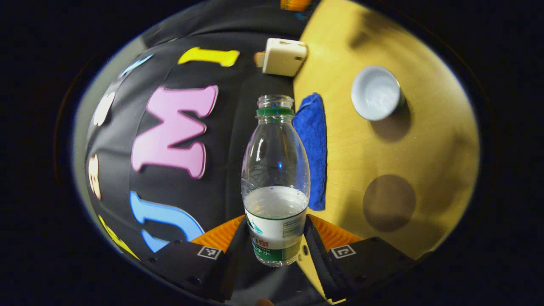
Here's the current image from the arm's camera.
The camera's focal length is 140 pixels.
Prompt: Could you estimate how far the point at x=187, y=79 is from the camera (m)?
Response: 0.385 m

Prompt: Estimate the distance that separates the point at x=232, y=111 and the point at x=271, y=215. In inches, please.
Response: 17.3 in

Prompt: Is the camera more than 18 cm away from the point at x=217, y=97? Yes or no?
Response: Yes

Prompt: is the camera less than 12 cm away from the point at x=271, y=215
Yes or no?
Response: Yes

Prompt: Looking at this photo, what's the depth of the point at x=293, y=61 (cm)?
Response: 42.8 cm

